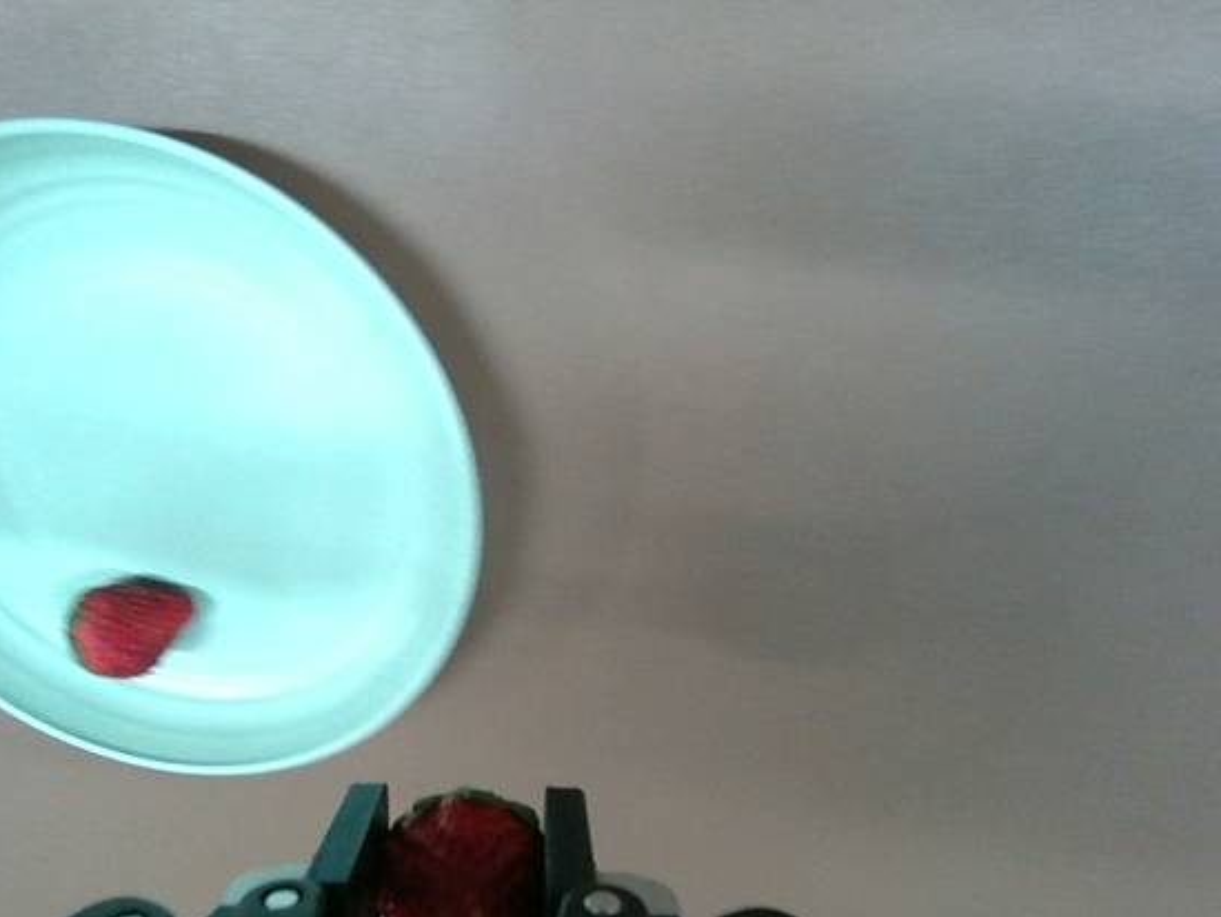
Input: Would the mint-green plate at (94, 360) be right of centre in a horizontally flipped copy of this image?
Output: yes
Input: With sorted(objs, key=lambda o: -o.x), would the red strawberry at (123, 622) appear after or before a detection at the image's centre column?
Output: after
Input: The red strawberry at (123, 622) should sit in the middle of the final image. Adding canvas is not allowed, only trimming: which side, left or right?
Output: right
